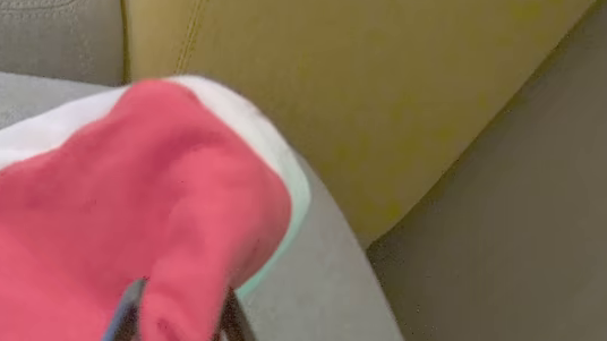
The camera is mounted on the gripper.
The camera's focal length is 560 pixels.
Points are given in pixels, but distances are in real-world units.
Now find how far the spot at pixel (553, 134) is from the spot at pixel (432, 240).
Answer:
approx 152mm
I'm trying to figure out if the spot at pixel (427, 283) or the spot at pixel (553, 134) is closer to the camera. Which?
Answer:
The spot at pixel (553, 134) is in front.
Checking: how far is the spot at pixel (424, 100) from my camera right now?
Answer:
Somewhere near 477mm.
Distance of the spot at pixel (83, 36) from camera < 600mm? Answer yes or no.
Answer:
yes
